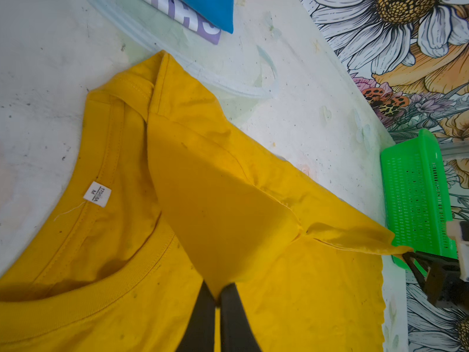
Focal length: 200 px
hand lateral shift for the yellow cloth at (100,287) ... Left by 86 millimetres.
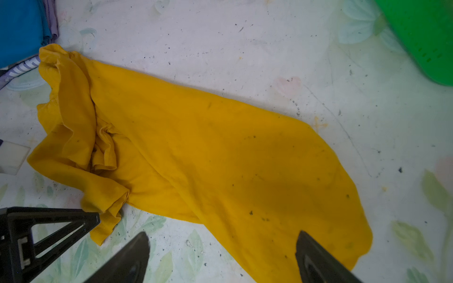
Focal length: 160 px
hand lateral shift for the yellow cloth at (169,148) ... Left by 80 millimetres.
